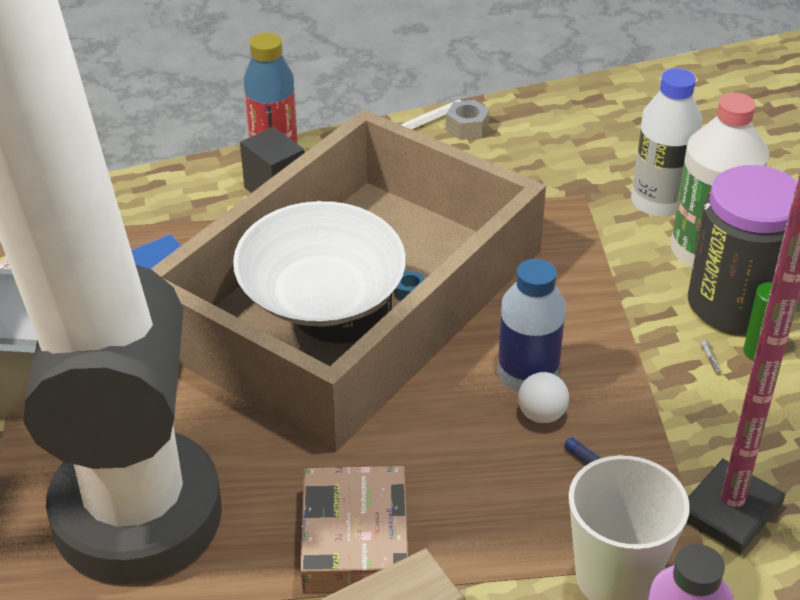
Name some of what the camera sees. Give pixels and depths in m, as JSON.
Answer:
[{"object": "nut", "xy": [467, 119], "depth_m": 1.357}, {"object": "bottle", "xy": [665, 143], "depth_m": 1.221}]

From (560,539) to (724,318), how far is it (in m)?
0.268

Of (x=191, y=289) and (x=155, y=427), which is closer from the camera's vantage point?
(x=155, y=427)

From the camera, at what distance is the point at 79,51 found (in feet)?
8.779

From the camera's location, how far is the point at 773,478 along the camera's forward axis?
1036 mm

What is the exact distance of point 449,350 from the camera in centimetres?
113.9

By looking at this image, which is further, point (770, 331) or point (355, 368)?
point (355, 368)

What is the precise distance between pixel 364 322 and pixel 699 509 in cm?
31.1

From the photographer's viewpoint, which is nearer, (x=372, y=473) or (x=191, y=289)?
(x=372, y=473)

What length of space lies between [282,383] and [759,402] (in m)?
0.356

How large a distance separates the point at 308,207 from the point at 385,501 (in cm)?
28.9

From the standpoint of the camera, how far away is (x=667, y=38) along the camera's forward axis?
2.711 metres

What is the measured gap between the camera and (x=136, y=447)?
0.881m

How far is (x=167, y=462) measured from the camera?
0.943 metres

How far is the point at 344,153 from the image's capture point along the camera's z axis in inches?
49.24

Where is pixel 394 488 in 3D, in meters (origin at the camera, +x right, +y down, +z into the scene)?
(-0.004, 0.137, 0.993)

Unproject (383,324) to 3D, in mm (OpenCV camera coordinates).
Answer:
(-13, 19, 1053)

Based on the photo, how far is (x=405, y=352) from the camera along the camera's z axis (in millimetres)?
1085
